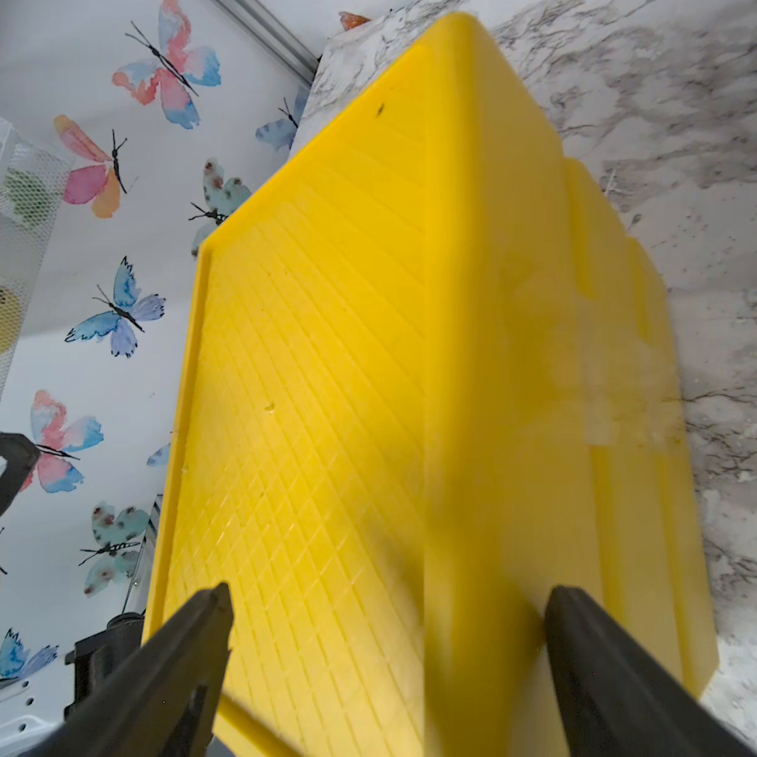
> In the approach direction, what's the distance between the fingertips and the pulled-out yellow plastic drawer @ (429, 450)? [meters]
0.011m
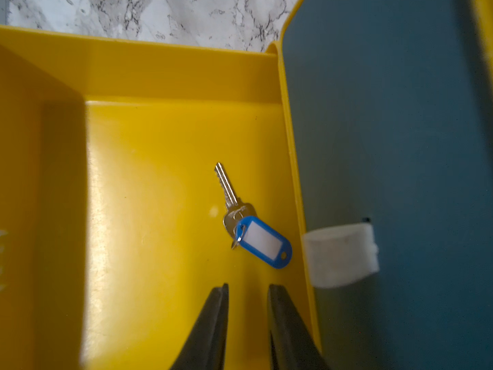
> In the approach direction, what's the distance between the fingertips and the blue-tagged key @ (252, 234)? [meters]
0.067m
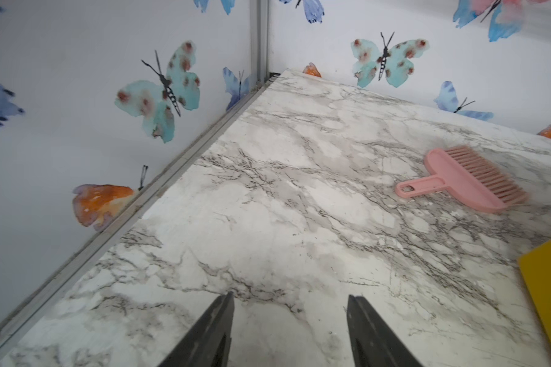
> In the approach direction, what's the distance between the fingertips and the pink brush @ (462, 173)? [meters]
0.210m
